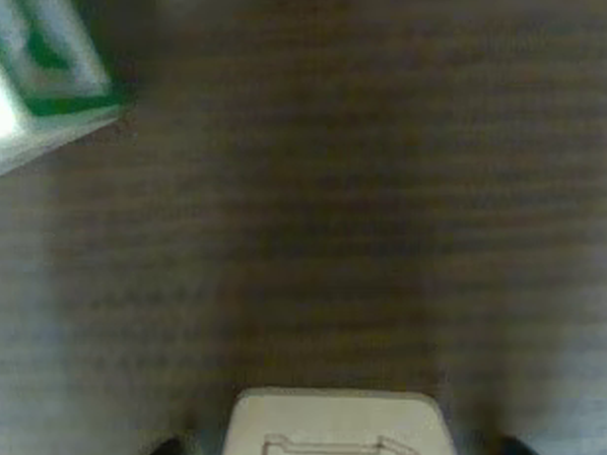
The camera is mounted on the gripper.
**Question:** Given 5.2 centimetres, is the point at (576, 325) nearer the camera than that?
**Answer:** No

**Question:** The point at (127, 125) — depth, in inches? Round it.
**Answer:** 3 inches.

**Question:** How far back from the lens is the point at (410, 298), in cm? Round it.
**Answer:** 9 centimetres.

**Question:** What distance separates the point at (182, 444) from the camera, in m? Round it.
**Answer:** It's about 0.10 metres away.

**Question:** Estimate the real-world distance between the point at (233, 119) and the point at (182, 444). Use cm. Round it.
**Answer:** I get 5 centimetres.

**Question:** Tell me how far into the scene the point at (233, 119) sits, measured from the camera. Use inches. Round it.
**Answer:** Depth: 3 inches.

